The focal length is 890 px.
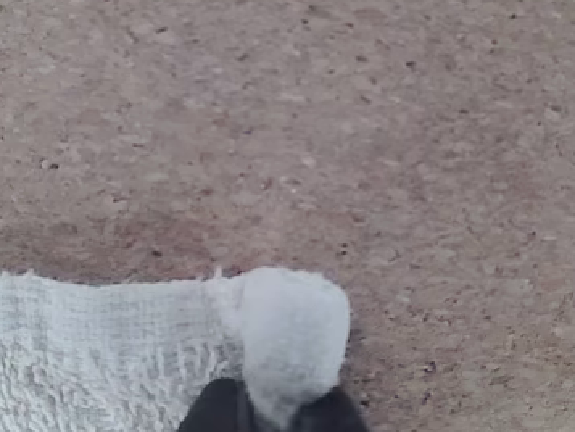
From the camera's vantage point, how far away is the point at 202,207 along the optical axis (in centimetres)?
10.5

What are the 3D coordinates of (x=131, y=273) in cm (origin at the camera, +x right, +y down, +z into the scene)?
(-1.9, 0.7, 10.5)

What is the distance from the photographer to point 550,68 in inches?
4.07

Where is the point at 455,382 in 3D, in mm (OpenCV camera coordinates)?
(20, 20, 105)

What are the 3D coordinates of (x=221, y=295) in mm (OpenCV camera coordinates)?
(-8, 9, 103)

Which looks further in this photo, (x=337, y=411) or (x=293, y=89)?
(x=293, y=89)

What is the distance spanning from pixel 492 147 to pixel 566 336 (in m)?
0.025

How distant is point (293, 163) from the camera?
0.104m

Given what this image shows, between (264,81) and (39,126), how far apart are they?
0.092 ft

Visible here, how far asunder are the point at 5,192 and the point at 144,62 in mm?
24

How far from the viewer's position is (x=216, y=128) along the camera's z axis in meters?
0.104

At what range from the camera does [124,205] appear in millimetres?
105

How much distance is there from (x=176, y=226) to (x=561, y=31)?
0.173 feet

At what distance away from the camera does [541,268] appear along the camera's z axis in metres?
0.104

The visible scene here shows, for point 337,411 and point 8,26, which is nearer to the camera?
point 337,411

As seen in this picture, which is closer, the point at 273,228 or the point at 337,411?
the point at 337,411

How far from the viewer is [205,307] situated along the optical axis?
0.338 feet

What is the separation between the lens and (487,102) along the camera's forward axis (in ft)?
0.341

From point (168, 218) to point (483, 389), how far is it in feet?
0.143

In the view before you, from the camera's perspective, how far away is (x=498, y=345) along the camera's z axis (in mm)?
105
